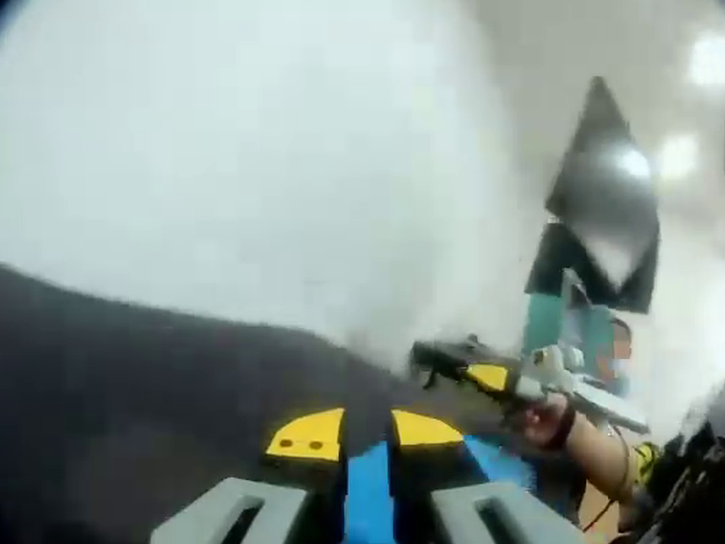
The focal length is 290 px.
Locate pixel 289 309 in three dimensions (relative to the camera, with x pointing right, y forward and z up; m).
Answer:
(-0.191, 0.727, -0.096)

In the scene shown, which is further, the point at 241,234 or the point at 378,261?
the point at 378,261

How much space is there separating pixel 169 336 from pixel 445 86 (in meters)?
1.238

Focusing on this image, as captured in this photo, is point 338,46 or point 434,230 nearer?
point 338,46

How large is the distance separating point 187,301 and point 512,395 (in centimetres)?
57.9

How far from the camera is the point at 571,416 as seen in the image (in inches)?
10.84

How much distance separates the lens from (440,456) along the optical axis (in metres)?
0.071

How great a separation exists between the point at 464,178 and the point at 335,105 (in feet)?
2.724

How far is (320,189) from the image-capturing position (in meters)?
0.704

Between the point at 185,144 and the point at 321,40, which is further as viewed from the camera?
the point at 321,40

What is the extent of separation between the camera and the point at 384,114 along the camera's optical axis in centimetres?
78.8

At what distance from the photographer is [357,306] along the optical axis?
0.930 m

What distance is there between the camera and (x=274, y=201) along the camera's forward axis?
61.2 cm

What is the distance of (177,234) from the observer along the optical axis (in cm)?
45.6

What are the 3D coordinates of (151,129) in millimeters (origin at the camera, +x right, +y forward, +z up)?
(-363, 349, 247)

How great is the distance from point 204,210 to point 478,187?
1324mm

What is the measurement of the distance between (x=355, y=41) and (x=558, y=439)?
967 mm

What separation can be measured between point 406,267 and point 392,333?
27.6cm

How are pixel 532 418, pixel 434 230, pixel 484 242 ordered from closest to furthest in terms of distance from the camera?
pixel 532 418
pixel 434 230
pixel 484 242

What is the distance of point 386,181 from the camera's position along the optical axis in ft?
2.900

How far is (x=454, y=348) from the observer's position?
5.040 feet

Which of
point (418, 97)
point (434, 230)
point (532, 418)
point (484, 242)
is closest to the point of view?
point (532, 418)

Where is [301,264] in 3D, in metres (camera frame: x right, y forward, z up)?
(-0.156, 0.723, 0.020)
